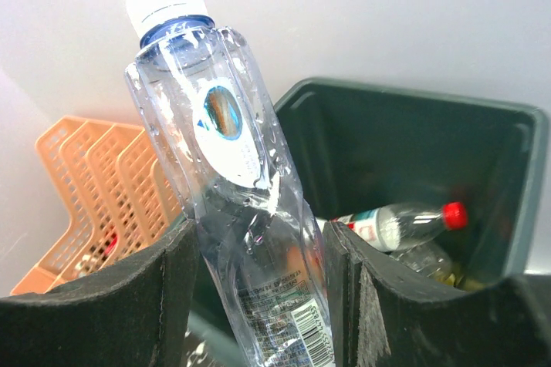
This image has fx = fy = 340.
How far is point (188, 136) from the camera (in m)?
0.124
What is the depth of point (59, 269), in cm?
69.3
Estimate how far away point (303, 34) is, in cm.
38.6
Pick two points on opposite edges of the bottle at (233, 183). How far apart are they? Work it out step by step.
Actual size ≈ 4.8 cm
Edges: (181, 204), (291, 160)
Size in pixels = sqrt((291 - 181)^2 + (204 - 160)^2) = 118 px
